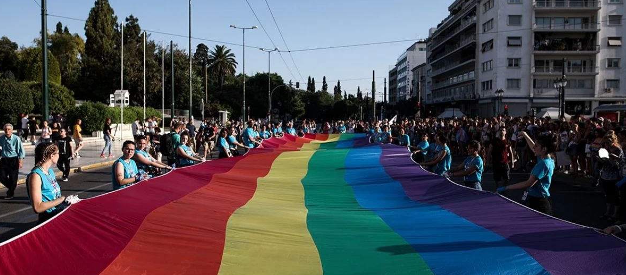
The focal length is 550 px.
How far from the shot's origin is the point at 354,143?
2018 centimetres

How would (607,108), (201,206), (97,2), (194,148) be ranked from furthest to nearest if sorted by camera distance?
(97,2) > (607,108) > (194,148) > (201,206)

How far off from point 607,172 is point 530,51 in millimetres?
59258

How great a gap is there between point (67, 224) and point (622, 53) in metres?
72.5

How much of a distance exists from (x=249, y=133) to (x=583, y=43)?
58.8 meters

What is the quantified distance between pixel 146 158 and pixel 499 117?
22390mm

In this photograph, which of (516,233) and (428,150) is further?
(428,150)

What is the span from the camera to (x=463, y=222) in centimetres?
621

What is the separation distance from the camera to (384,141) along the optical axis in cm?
1891

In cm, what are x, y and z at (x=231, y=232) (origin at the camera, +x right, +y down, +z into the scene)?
(-86, 101, 586)

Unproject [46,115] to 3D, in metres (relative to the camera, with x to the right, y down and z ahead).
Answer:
(-8.91, -0.73, 18.33)

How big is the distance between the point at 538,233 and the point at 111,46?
78.5 metres

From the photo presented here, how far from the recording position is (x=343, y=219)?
678cm

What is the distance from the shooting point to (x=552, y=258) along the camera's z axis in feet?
15.2

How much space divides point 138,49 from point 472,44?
43.5 metres

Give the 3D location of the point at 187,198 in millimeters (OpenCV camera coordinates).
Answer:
(-1749, 854, 7680)

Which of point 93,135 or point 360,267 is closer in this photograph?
point 360,267

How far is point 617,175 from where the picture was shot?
10380 millimetres

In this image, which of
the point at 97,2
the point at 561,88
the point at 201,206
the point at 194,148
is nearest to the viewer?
the point at 201,206

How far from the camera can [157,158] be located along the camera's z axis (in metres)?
17.4

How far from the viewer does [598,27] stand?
64767 millimetres

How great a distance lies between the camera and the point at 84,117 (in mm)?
40709
